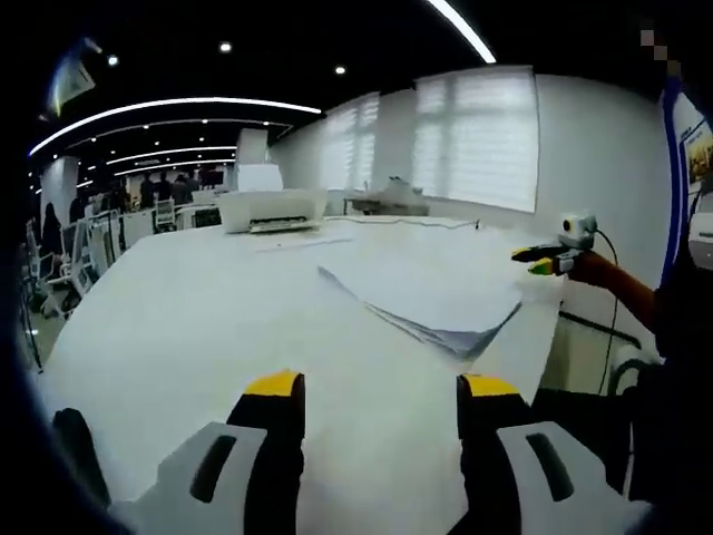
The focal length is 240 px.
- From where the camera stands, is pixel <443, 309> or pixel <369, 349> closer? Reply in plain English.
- pixel <369, 349>
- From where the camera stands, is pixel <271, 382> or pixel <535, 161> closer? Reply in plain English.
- pixel <271, 382>
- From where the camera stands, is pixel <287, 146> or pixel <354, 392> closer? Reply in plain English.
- pixel <354, 392>
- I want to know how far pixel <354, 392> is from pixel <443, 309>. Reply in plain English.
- 0.189 m
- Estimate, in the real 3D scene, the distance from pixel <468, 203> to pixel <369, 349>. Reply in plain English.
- About 2.602 m apart.
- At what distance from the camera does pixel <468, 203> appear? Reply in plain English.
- Estimated at 2.456 m.
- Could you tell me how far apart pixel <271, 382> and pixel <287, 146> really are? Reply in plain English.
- Estimated: 6.798 m.
